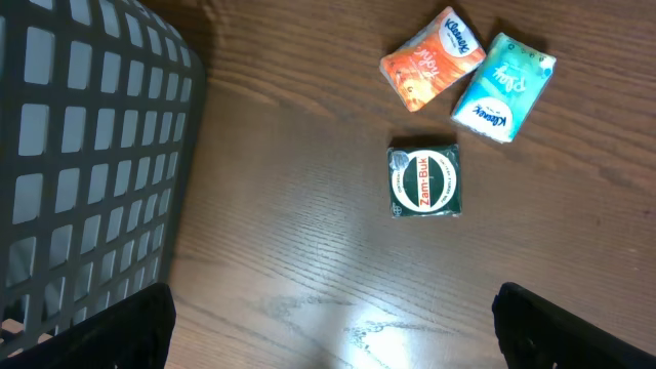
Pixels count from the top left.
[INFO] remaining stroke from fingertips to the teal tissue pack near (516, 71): 8.1 inches
[INFO] pre-approach gripper alignment for the teal tissue pack near (516, 71): 5.8 inches right; 1.5 inches up
[INFO] L/R offset from the fingertips to the orange Kleenex pack near (443, 52): 3.6 inches right
[INFO] the green Zam-Buk box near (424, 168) side-to-side offset from the gripper axis: 3.3 inches right
[INFO] the green Zam-Buk box ahead of fingertips along the tool axis: 7.8 inches
[INFO] the orange Kleenex pack near (443, 52) offset from fingertips along pointing direction: 8.6 inches
